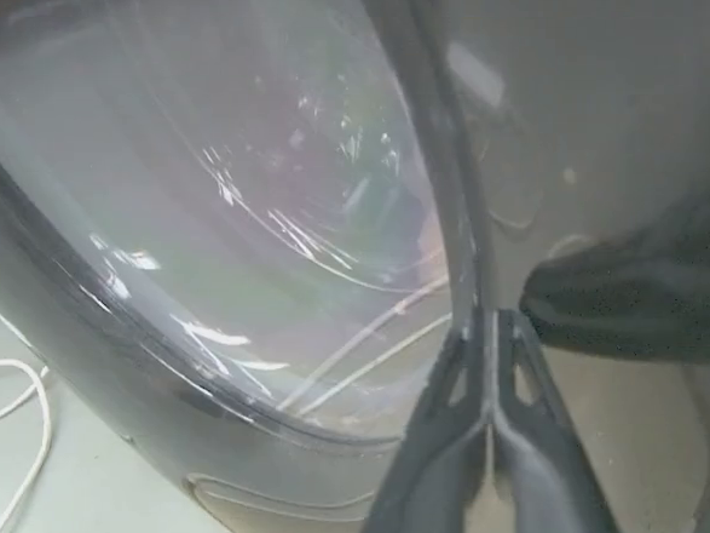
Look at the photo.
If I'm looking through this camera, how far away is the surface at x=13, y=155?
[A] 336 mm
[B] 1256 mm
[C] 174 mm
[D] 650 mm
A
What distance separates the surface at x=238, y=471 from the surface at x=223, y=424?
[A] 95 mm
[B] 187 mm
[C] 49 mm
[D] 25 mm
D
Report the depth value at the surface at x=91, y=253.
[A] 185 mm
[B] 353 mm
B
